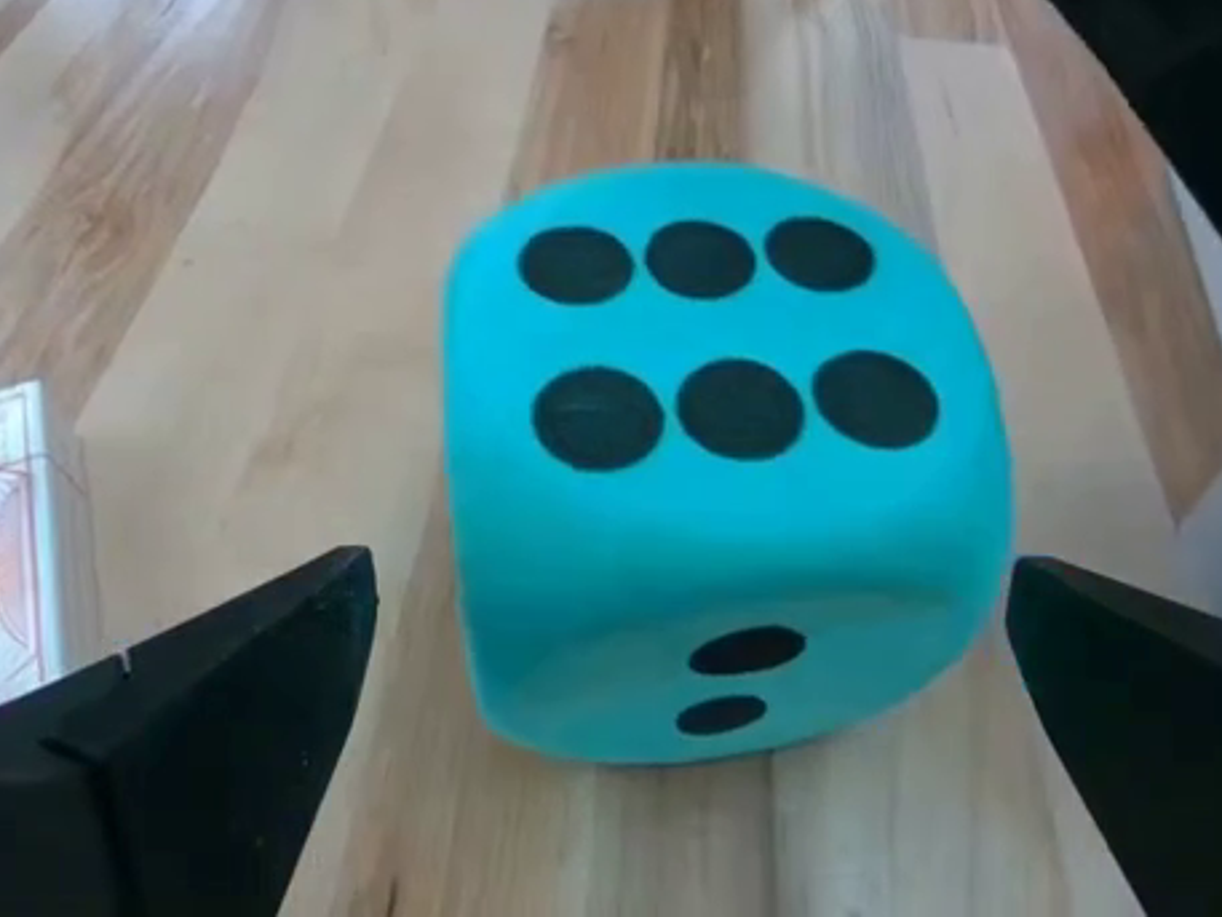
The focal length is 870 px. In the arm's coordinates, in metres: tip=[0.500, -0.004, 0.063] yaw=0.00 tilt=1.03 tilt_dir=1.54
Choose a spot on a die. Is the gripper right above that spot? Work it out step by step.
Die: pixel (731, 466)
Spot straight below the gripper: (701, 587)
Gap right in the image ~ 0.003 m
Gap up in the image ~ 0.011 m
Image right, in the arm's axes = (cos(yaw), sin(yaw)) = (cos(0.00), sin(0.00)) = (1.000, 0.000)
Image up, in the arm's axes = (-sin(yaw), cos(yaw)) = (0.000, 1.000)
Move = gap right * image right + gap up * image up = 0.003 * (1.000, 0.000) + 0.011 * (0.000, 1.000) = (0.003, 0.011) m
Goal = tip + move = (0.500, -0.004) + (0.003, 0.011) = (0.503, 0.007) m
Distance to move = sqrt(0.003**2 + 0.011**2) = 0.011 m
Lined up (within 0.02 m)? 0.011 < 0.02, so yes
